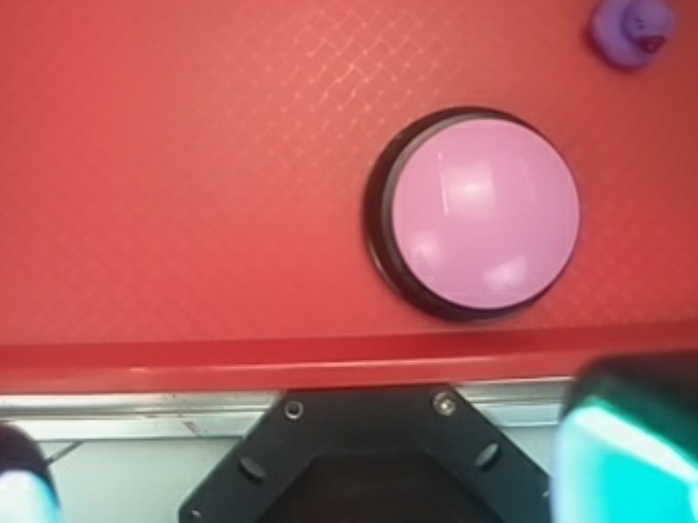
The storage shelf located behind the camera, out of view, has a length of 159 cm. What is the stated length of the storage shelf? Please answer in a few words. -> 159 cm
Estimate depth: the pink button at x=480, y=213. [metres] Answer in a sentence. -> Seen from the camera, the pink button at x=480, y=213 lies at a depth of 0.253 metres.
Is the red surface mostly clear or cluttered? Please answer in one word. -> Clear
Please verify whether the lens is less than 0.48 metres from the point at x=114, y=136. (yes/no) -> yes
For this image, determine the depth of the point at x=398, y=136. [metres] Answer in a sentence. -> The point at x=398, y=136 has a depth from the camera of 0.278 metres.
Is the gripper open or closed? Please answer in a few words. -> The gripper is open.
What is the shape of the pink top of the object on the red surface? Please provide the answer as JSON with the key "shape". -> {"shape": "circular"}
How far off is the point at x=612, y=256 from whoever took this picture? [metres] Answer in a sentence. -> Measured from the camera, the point at x=612, y=256 is 0.293 metres away.
